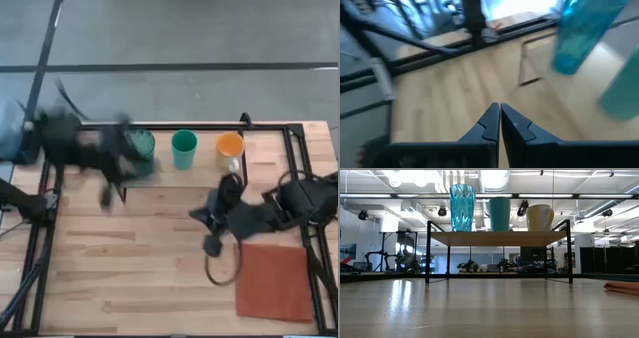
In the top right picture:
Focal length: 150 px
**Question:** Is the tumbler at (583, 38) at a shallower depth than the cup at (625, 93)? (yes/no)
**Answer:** no

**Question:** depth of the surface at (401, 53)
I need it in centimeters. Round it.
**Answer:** roughly 68 cm

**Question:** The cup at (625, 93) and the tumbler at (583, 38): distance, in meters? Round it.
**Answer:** roughly 0.11 m

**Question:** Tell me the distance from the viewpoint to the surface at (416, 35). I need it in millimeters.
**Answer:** roughly 1620 mm

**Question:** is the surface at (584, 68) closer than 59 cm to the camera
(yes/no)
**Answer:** yes

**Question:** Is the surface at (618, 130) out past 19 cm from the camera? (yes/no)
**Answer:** yes

